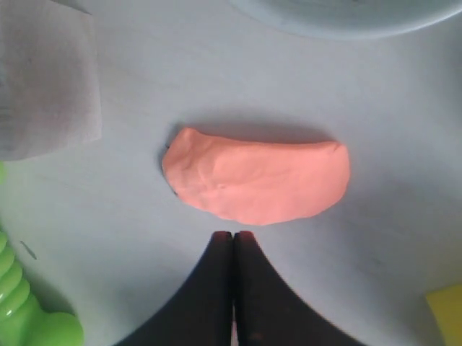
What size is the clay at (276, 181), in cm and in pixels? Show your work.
True size ≈ 8.9 cm
Edges: (163, 171), (346, 188)
Apparent size = √((346 − 163)² + (188 − 171)²) = 184 px
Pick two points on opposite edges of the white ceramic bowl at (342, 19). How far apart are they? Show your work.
True size ≈ 5.5 cm
Edges: (256, 19), (445, 19)
Apparent size = 445 − 256 = 189 px
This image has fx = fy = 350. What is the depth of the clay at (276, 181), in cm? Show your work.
Distance from the camera = focal length × true size / apparent size = 350 × 8.9 / 184 = 16.9 cm
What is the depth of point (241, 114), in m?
0.173
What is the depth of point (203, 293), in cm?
7.9
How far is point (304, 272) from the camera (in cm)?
18.5
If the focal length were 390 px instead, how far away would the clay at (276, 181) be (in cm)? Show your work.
Distance from the camera = focal length × true size / apparent size = 390 × 8.9 / 184 = 18.9 cm
